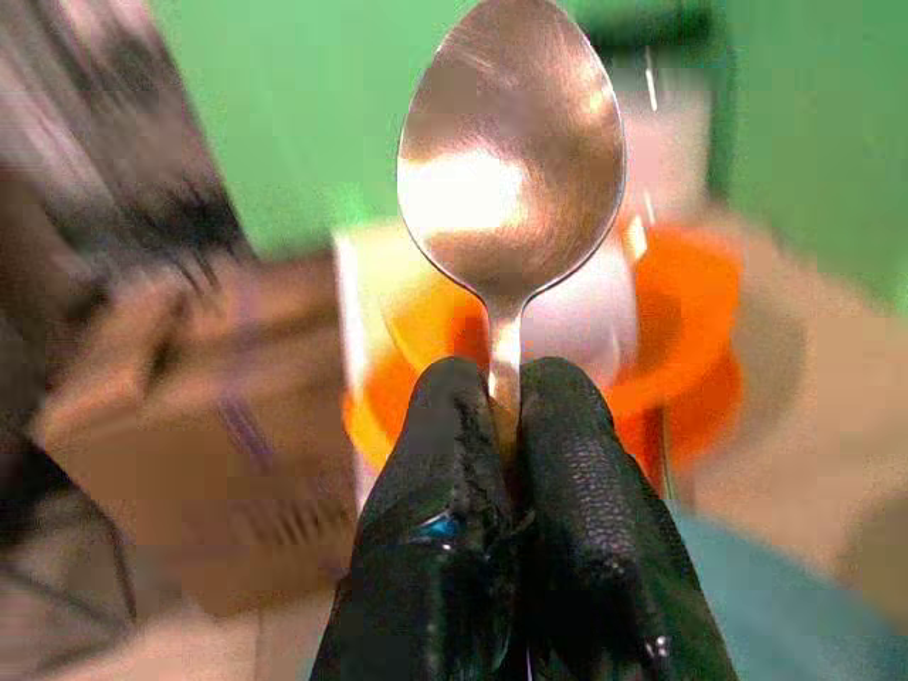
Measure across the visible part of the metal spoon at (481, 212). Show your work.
True size: about 4.0 cm
Opposite edges: (398, 177), (586, 257)
Size in the image = sqrt((586 - 398)^2 + (257 - 177)^2) = 204 px
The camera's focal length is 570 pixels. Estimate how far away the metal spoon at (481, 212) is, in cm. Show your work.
Depth = focal length * true size / size in the image = 570 * 4.0 / 204 = 11.2 cm
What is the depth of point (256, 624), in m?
0.94
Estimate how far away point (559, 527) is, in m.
0.06
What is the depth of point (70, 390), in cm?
78.7
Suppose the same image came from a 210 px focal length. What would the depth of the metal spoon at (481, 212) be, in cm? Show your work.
Depth = focal length * true size / size in the image = 210 * 4.0 / 204 = 4.1 cm
